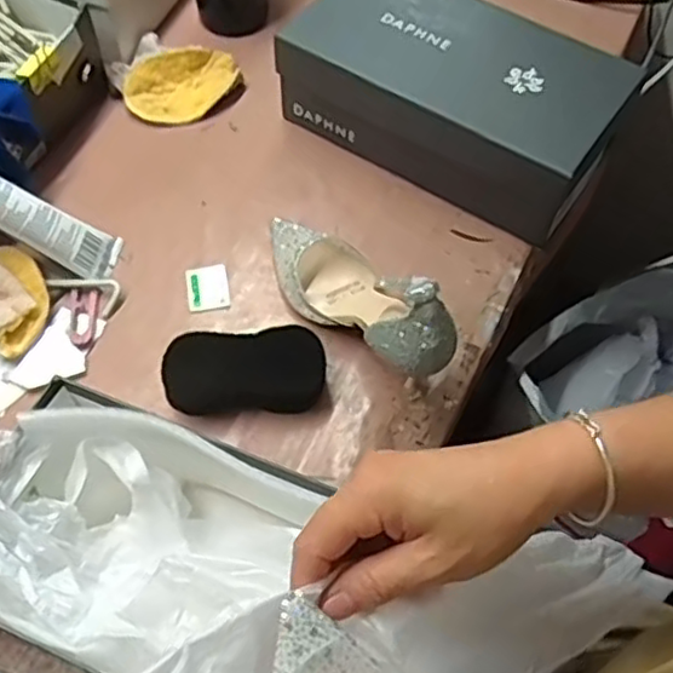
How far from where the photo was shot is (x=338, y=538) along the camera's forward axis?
329 millimetres

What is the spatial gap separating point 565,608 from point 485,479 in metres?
0.129

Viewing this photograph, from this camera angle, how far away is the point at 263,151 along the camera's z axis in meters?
0.748

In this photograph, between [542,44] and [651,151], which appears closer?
[542,44]

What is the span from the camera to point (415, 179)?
718mm

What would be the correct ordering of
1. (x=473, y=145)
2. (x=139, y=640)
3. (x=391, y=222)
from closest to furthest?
1. (x=139, y=640)
2. (x=473, y=145)
3. (x=391, y=222)

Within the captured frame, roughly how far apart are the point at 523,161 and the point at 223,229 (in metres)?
0.271

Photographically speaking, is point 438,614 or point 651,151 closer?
point 438,614

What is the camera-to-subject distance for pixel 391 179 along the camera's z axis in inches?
28.96

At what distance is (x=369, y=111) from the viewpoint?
68.0cm

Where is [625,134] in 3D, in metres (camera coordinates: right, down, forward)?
(0.383, -0.266, 1.012)

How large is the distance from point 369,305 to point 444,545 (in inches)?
12.02

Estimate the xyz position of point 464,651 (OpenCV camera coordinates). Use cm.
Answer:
(6.1, 15.0, 35.2)

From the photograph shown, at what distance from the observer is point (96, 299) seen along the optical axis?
655mm

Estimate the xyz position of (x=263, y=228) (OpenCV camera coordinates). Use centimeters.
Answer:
(-6.7, -9.9, 70.0)

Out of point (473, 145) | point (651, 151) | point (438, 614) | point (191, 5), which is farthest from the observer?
point (651, 151)

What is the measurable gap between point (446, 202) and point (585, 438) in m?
0.413

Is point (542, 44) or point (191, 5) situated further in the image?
point (191, 5)

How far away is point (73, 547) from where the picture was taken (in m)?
0.490

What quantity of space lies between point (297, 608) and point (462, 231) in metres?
0.461

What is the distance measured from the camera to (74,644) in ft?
1.397

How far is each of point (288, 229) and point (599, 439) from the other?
1.279ft

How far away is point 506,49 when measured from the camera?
0.675 meters
